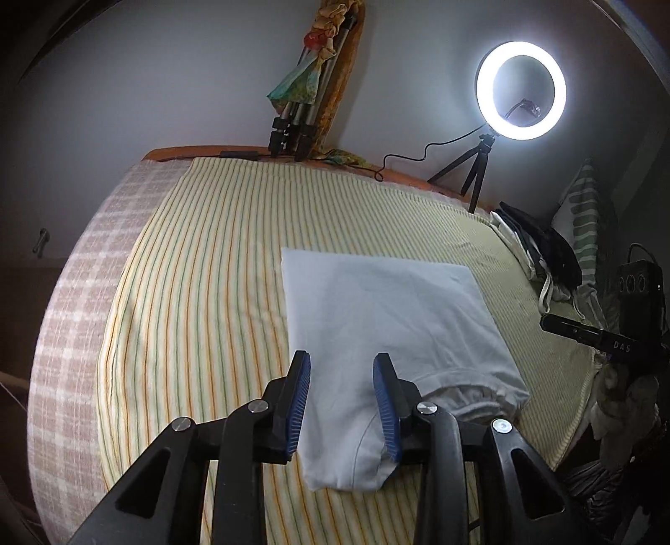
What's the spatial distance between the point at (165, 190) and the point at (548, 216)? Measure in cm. Approximately 121.6 centimetres
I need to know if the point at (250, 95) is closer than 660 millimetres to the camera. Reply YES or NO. YES
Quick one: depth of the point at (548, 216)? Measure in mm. Approximately 758 millimetres
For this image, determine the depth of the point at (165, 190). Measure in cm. Approximately 28.6 centimetres
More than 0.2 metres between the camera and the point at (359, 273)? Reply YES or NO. YES
